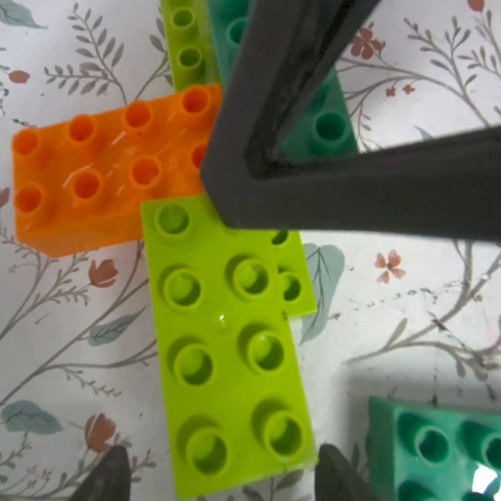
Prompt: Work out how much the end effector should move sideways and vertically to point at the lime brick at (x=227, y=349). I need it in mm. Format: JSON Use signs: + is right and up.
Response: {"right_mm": 0, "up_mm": 38}

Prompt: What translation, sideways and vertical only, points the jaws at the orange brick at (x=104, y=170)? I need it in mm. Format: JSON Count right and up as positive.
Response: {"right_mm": -35, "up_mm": 70}

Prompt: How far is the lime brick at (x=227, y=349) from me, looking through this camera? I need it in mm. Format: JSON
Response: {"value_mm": 78}

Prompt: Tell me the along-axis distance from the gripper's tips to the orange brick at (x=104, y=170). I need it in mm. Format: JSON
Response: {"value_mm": 35}

